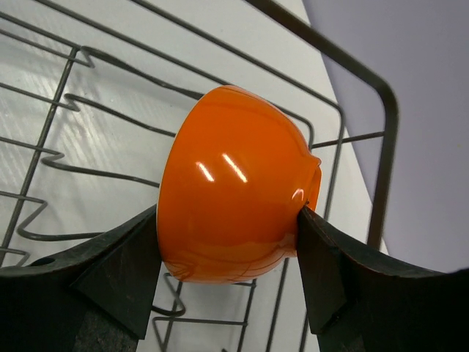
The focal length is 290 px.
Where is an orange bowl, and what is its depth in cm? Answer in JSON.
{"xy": [242, 174], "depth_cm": 11.8}
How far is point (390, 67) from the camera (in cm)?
25.2
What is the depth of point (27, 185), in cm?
18.3
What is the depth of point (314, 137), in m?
0.29
